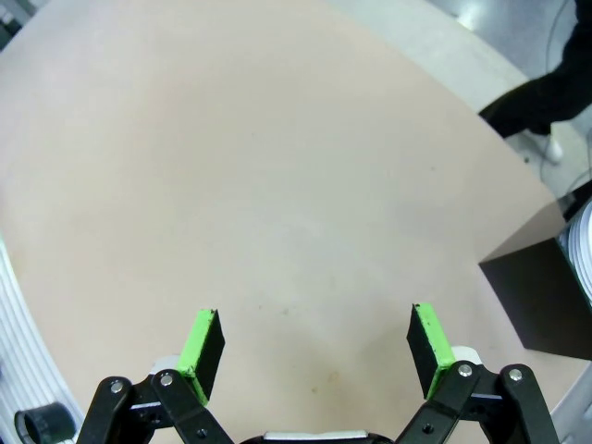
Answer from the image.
Which has the larger depth value, the surface at x=109, y=193 or the surface at x=335, y=302? Tell me briefly. The surface at x=109, y=193.
Let me know the depth of the surface at x=246, y=52. Tell me briefly. About 389 mm from the camera.
Distance, the surface at x=280, y=389 to the surface at x=335, y=302? Tell me briefly. About 101 mm, straight-line.
Calculate the distance from the surface at x=109, y=193 to the surface at x=357, y=43. Tell me briefly. Just about 359 mm.
what is distance of the surface at x=280, y=389 to the camera
Tell me briefly. Somewhere near 301 mm.
Which sits closer to the camera, the surface at x=305, y=282 or the surface at x=357, y=43, in this frame? Answer in a sentence. I'd say the surface at x=305, y=282.
What's the straight distance from the surface at x=305, y=282 over to the surface at x=246, y=52? Tell me briefly. 295 mm
